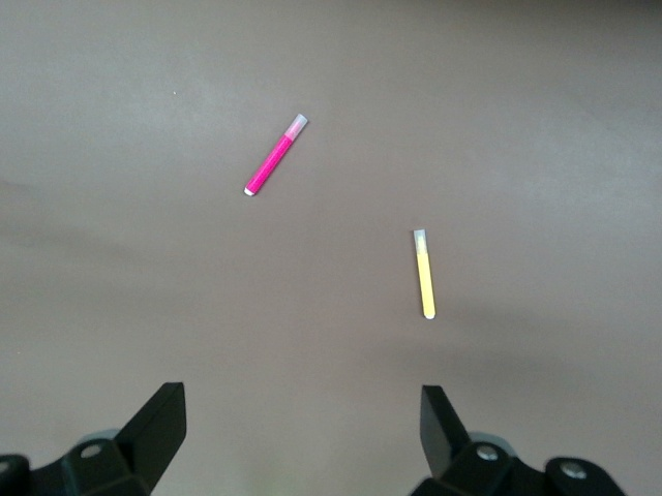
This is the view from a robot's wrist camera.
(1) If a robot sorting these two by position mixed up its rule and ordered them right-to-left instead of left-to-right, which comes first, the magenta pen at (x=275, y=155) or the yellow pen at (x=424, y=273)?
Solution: the yellow pen
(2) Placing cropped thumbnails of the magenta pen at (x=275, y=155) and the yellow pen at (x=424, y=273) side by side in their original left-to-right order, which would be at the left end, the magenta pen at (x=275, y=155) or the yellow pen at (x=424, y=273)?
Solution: the magenta pen
